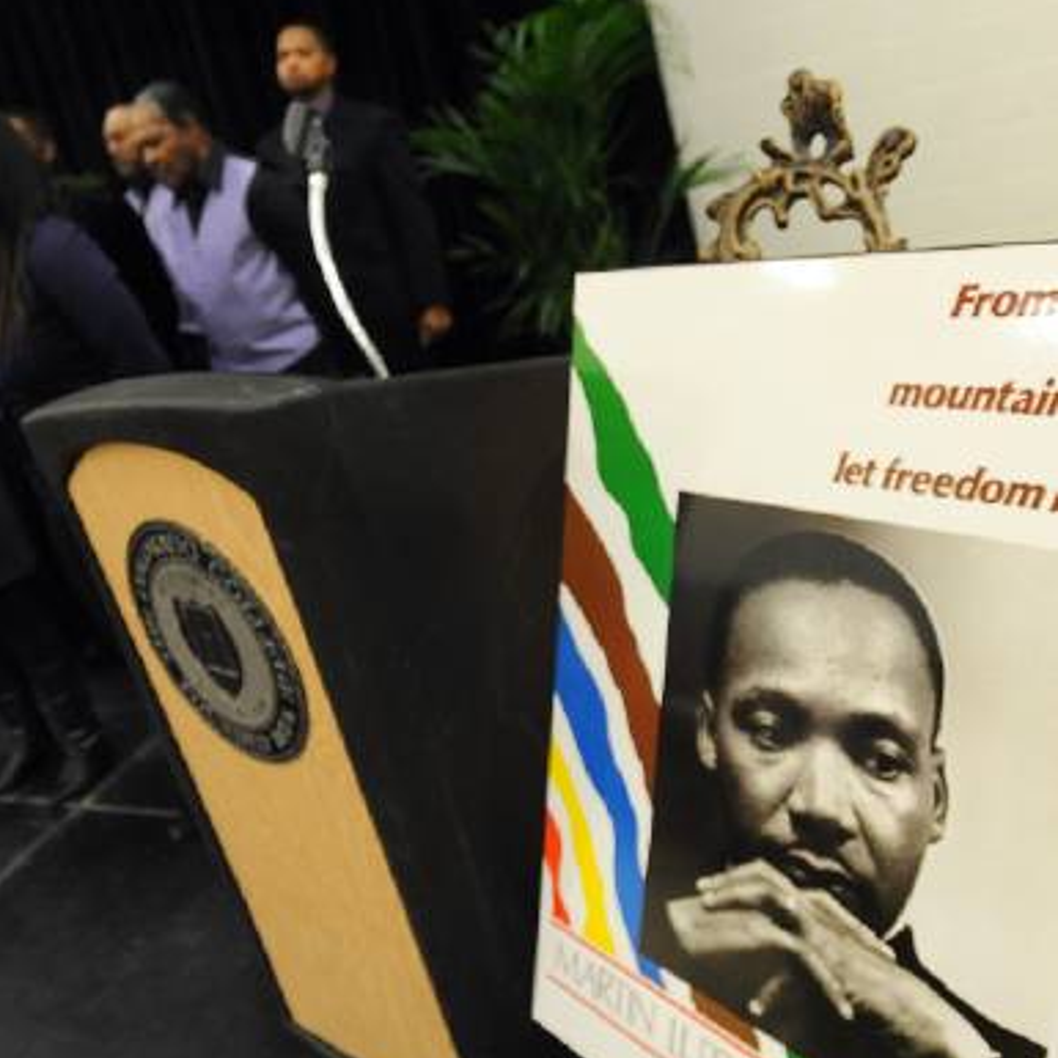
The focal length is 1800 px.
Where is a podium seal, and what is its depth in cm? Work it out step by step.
Pixel: (218, 641)
Opposite edges: (141, 526), (292, 757)
Apparent size = sqrt((292 - 141)^2 + (757 - 526)^2) = 276 px
Physical size ≈ 38.1 cm
Distance from the camera = focal length * physical size / apparent size = 1800 * 38.1 / 276 = 248.5 cm
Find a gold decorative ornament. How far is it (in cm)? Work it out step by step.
Pixel: (812, 174)
Opposite edges: (702, 251), (899, 127)
Apparent size = sqrt((899 - 702)^2 + (251 - 127)^2) = 233 px
Physical size ≈ 24.7 cm
Distance from the camera = focal length * physical size / apparent size = 1800 * 24.7 / 233 = 190.8 cm
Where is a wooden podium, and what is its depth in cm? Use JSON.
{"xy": [353, 691], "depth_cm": 229.6}
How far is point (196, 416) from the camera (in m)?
2.214
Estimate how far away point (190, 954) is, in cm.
353.0
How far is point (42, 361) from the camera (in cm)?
362.2
